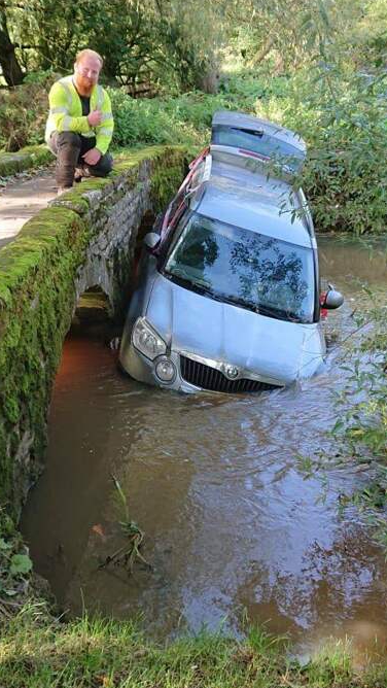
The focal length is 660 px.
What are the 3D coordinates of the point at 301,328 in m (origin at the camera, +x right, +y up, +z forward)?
(1.17, 0.18, 7.26)

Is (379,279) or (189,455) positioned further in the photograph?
(379,279)

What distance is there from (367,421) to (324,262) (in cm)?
1028

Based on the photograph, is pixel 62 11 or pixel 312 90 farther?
pixel 62 11

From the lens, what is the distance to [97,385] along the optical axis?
7349 millimetres

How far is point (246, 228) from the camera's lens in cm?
766

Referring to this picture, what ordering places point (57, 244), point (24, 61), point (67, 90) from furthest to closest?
point (24, 61)
point (67, 90)
point (57, 244)

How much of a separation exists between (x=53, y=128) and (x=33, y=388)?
3725mm

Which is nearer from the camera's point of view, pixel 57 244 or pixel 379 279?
pixel 57 244

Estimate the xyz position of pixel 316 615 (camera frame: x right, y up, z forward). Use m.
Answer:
(0.81, -1.79, 4.43)

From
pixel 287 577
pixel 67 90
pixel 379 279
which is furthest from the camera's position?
pixel 379 279

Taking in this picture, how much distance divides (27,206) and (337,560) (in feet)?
18.2

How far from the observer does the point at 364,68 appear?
399 centimetres

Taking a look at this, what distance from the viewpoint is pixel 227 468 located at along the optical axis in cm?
602

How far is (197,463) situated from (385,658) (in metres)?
2.47

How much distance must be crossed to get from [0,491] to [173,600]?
1.33 metres

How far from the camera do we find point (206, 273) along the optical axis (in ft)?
23.9

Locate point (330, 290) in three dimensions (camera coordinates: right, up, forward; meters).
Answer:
(1.59, 0.62, 7.72)

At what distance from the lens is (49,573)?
4.51 metres

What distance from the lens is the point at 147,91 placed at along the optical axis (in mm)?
18963

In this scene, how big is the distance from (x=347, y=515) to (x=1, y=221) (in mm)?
4823

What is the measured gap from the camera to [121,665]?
9.58 feet

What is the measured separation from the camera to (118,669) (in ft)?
9.50
